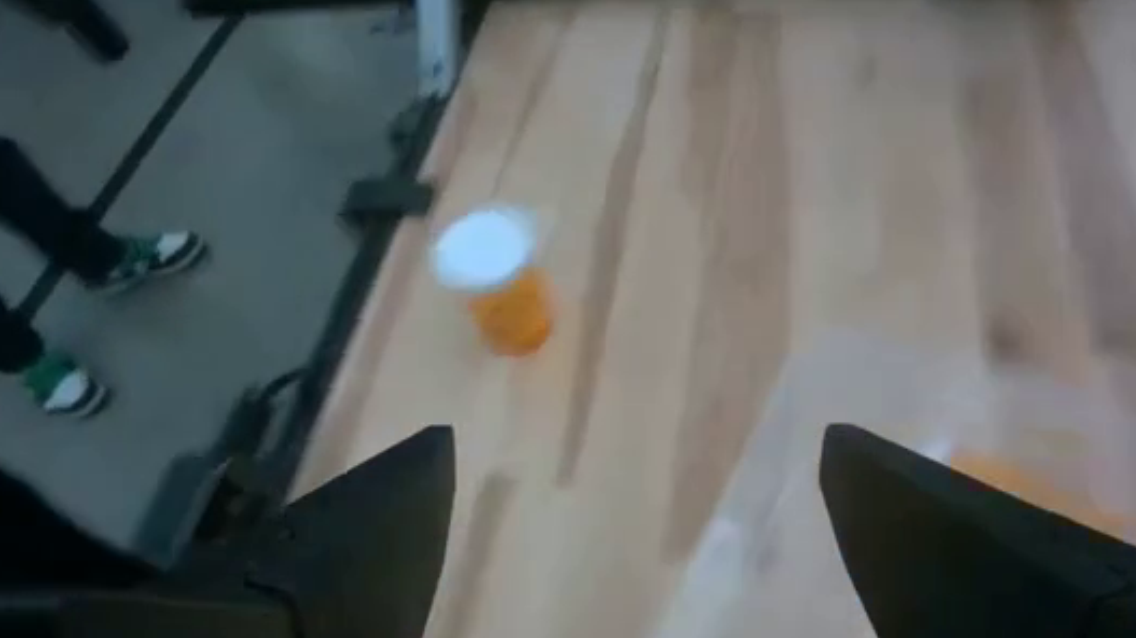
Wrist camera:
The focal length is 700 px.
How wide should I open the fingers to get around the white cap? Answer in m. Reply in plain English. Around 0.047 metres across.
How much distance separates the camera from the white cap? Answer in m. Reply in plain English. Depth: 0.314 metres.
